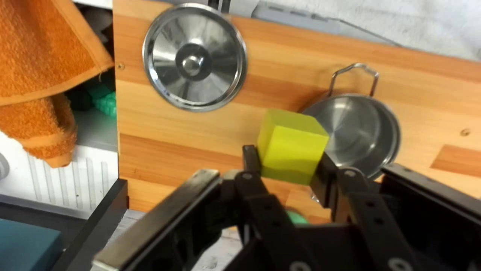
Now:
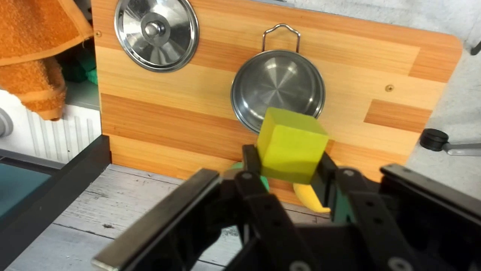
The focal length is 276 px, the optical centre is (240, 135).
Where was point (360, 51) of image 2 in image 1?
[438, 91]
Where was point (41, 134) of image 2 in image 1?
[44, 178]
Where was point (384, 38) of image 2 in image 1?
[469, 77]
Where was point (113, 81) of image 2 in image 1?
[136, 120]
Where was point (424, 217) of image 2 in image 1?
on the gripper
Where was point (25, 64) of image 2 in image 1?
[28, 103]
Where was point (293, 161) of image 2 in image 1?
moved
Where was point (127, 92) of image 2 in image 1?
[153, 133]
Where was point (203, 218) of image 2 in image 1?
on the gripper
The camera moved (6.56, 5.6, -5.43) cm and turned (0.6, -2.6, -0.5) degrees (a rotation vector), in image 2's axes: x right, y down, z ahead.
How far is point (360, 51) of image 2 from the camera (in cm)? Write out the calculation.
Same point in image 1: (438, 91)
Lens distortion: small
Corrected for the turn = (438, 91) rotated by (-0.6, 2.6, 0.5) degrees = (458, 94)
Disparity in x = 458 - 360 = 98 px
Pixels from centre = 458 - 240 = 218 px
Depth = (focal length · move right - pixels from centre · move ahead) / disparity = (276 · 6.56 - 218 · (-5.43)) / 98 = (1810.56 - (-1183.74)) / 98 = 2994.3 / 98 = 30.6 cm
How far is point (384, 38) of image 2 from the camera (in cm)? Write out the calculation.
Same point in image 1: (469, 77)
Lens distortion: small
Corrected for the turn = (469, 77) rotated by (-0.6, 2.6, 0.5) degrees = (491, 80)
Disparity in x = 491 - 384 = 107 px
Pixels from centre = 491 - 240 = 251 px
Depth = (focal length · move right - pixels from centre · move ahead) / disparity = (276 · 6.56 - 251 · (-5.43)) / 107 = (1810.56 - (-1362.93)) / 107 = 3173.49 / 107 = 29.7 cm
